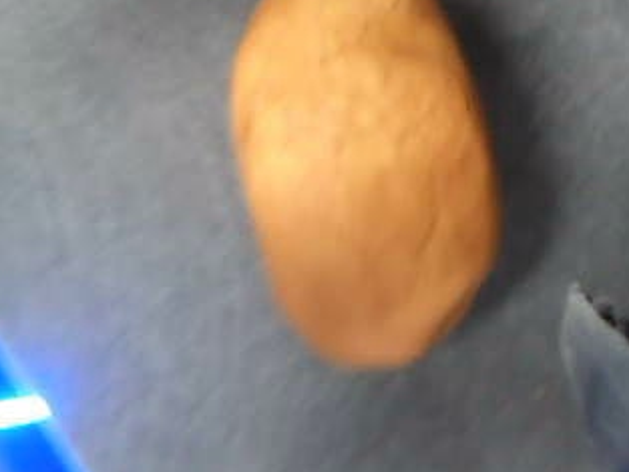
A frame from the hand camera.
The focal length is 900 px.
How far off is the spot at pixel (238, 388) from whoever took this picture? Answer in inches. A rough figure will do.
9 inches
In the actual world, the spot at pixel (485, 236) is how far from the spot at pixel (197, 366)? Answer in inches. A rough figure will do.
3 inches
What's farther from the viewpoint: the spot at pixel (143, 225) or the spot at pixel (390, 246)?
The spot at pixel (143, 225)
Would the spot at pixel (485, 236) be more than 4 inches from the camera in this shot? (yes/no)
Yes
